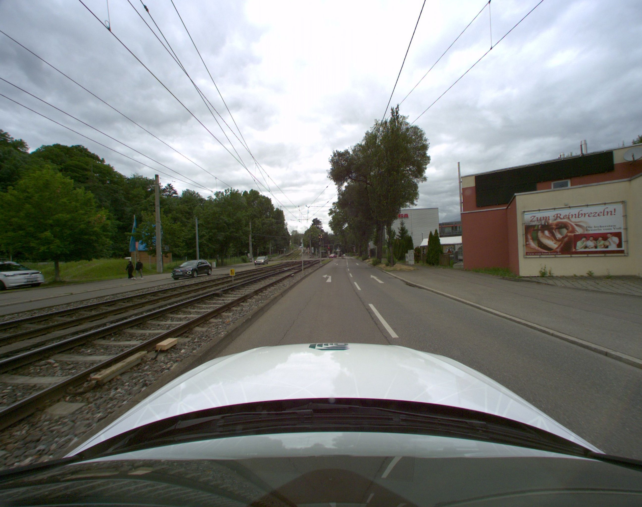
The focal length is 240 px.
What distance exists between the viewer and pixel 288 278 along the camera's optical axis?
52.7 feet

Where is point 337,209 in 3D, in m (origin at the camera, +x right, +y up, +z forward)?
(3.32, 11.79, 67.25)

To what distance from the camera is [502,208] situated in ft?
49.9

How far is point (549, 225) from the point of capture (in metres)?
10.8

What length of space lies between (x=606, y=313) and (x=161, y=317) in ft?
34.9

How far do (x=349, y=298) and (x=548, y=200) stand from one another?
1035 centimetres

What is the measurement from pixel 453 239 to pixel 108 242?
3550 cm

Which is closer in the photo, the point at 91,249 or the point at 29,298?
the point at 29,298

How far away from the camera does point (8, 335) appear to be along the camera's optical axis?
17.5 feet

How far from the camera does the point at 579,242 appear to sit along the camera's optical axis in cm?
1032

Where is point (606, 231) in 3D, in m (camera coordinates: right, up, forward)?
(11.60, 0.86, 9.93)

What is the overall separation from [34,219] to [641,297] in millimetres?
30281

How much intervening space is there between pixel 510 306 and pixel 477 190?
567 inches

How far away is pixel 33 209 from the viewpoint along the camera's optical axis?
1589 cm

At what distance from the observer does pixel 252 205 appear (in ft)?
245

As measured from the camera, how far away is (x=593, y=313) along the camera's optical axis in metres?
5.45

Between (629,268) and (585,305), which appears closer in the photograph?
(585,305)

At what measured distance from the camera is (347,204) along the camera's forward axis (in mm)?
43904

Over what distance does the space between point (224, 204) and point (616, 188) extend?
44929 mm

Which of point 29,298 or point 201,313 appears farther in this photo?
point 29,298

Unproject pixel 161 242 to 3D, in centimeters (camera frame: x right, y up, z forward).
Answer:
(-1995, 117, 2918)

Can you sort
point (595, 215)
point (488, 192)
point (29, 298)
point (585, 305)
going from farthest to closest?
1. point (488, 192)
2. point (29, 298)
3. point (595, 215)
4. point (585, 305)

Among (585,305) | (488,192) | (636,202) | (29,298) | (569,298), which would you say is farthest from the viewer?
(488,192)
